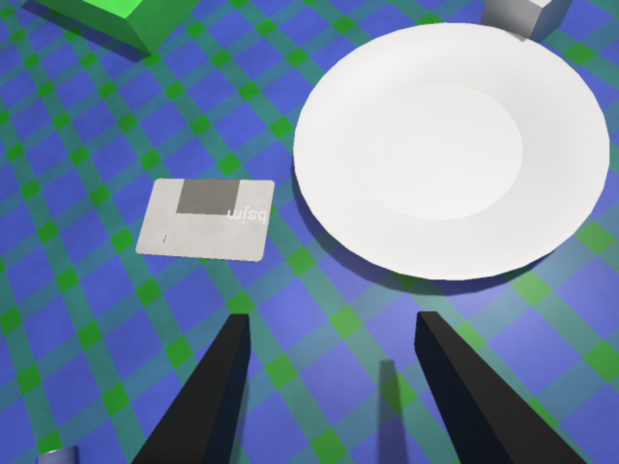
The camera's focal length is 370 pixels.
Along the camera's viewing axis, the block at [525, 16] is nine inches out.
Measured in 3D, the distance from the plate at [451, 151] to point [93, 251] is nine inches.
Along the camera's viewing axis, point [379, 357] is eight inches out.
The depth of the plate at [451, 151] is nine inches.
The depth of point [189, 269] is nine inches.
